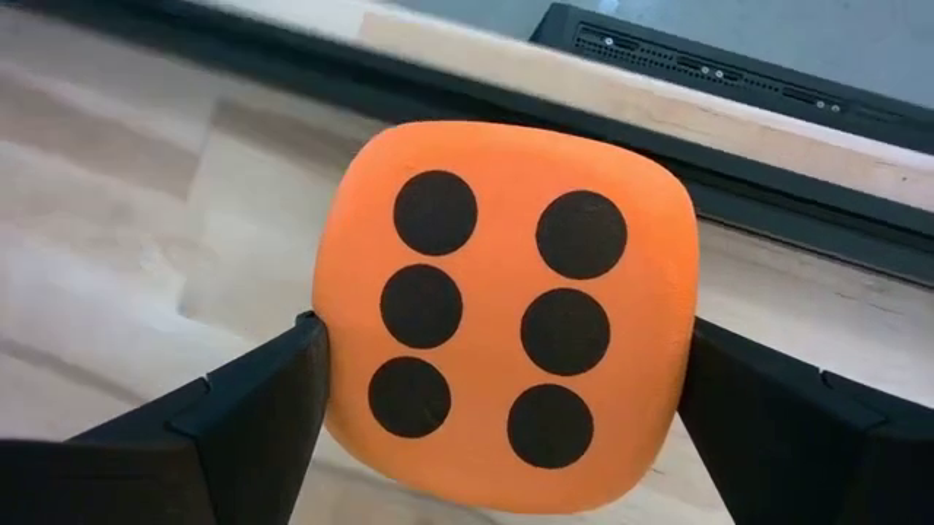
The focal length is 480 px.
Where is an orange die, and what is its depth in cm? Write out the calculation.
Pixel: (507, 269)
Edge pixels: (314, 285), (687, 347)
Span in the image = sqrt((687 - 314)^2 + (347 - 285)^2) = 378 px
True span: about 7.7 cm
Depth = focal length * true span / span in the image = 480 * 7.7 / 378 = 9.8 cm
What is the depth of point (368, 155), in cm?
9.9
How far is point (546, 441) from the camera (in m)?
0.102
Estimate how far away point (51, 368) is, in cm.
19.3
